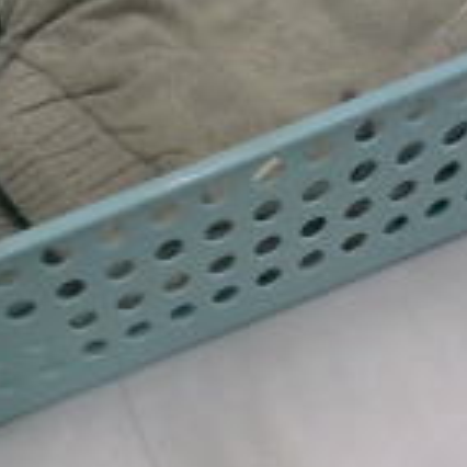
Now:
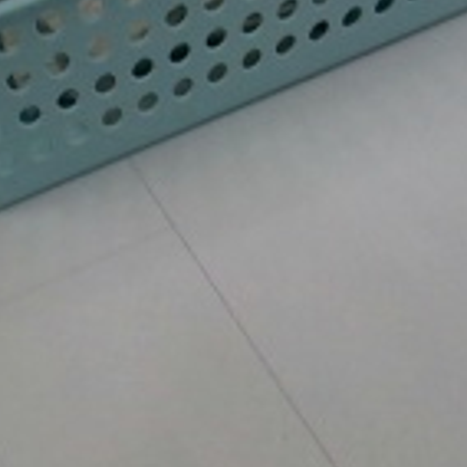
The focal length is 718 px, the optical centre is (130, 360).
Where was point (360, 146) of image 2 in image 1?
[399, 388]
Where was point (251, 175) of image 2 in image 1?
[263, 420]
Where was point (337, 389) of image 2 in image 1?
out of view
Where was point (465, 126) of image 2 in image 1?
out of view
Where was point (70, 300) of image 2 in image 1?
out of view
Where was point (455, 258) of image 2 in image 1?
out of view
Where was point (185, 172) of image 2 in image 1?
[184, 406]
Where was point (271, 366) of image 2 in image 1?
out of view
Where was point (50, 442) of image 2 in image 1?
out of view
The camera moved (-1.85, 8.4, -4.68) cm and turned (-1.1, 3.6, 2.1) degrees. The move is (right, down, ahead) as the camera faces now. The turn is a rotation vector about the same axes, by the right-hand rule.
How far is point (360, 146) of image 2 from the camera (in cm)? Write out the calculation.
Same point in image 1: (399, 388)
Lens distortion: small
Corrected for the turn = (399, 388) rotated by (1.1, -3.6, -2.1) degrees = (349, 365)
Parallax in y = 365 - 146 = 219 px
Pixels from centre = 365 - 360 = 5 px
Depth = (focal length * move down - pixels from centre * move ahead) / parallax = (718 * 8.4 - 5 * (-4.68)) / 219 = (6031.2 - (-23.4)) / 219 = 6054.6 / 219 = 27.6 cm
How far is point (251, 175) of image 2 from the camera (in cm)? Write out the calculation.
Same point in image 1: (263, 420)
Lens distortion: small
Corrected for the turn = (263, 420) rotated by (1.1, -3.6, -2.1) degrees = (219, 402)
Parallax in y = 402 - 175 = 227 px
Pixels from centre = 402 - 360 = 42 px
Depth = (focal length * move down - pixels from centre * move ahead) / parallax = (718 * 8.4 - 42 * (-4.68)) / 227 = (6031.2 - (-196.56)) / 227 = 6227.76 / 227 = 27.4 cm
